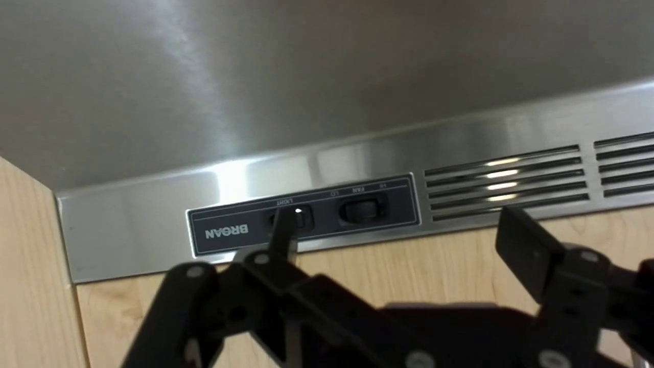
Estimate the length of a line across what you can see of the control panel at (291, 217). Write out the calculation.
True size ≈ 14.5 cm
Edge pixels: (190, 233), (416, 199)
Size in the image = √((416 − 190)² + (233 − 199)²) = 229 px
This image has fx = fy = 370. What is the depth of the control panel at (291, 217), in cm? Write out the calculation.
Distance from the camera = focal length × true size ÷ size in the image = 370 × 14.5 ÷ 229 = 23.4 cm
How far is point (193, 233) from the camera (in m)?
0.243
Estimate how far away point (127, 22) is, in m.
0.130
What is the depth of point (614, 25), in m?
0.154
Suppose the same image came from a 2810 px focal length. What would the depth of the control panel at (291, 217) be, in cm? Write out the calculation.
Distance from the camera = focal length × true size ÷ size in the image = 2810 × 14.5 ÷ 229 = 177.9 cm
